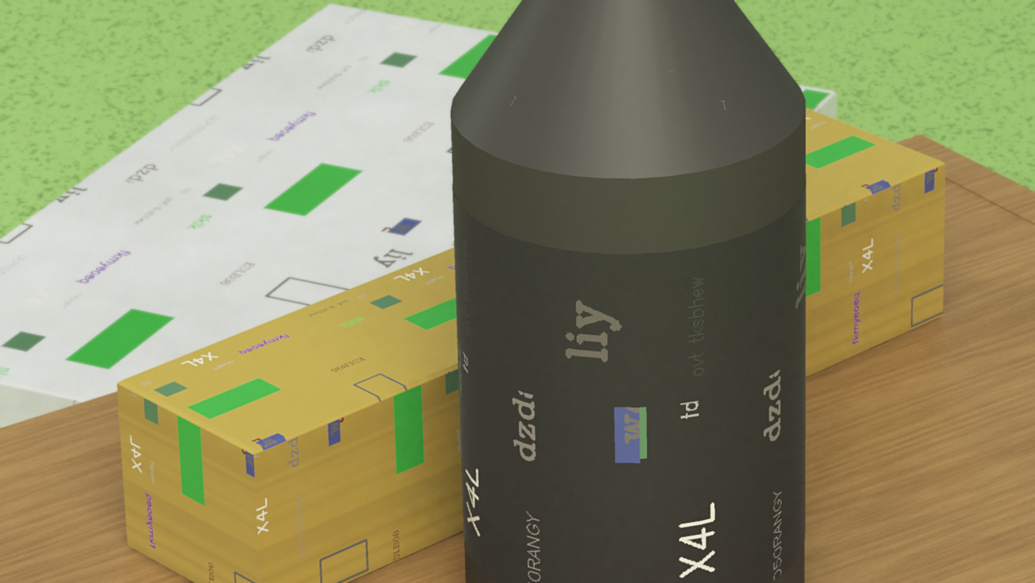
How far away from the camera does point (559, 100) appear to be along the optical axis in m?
0.861

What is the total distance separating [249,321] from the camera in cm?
137.5

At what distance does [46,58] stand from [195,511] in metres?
0.784

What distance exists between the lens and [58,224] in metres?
1.439

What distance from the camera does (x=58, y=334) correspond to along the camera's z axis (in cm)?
137.0

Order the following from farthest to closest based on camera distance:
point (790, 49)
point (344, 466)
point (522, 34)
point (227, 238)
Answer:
point (790, 49) → point (227, 238) → point (344, 466) → point (522, 34)

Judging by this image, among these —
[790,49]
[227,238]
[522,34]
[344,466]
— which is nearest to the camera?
[522,34]

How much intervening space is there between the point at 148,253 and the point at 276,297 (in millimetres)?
51

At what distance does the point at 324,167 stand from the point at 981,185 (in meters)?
0.406

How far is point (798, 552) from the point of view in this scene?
91.4 centimetres

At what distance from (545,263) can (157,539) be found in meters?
0.122

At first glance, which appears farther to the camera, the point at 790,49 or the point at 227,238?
the point at 790,49

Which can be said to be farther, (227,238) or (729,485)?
(227,238)

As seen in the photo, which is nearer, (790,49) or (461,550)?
(461,550)

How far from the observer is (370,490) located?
3.066ft

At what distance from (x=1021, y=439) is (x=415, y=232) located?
0.462m

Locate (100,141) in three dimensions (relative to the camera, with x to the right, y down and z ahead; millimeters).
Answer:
(-143, -51, 1630)

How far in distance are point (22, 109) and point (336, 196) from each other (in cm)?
23.8

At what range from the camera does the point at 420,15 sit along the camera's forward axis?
5.663ft

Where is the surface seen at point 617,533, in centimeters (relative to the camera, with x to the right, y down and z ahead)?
(1.9, 4.5, 88.7)

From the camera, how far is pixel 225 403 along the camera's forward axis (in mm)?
928

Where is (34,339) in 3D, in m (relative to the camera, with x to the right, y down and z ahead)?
(-0.139, 0.014, 1.367)

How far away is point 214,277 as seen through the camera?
1.402 meters
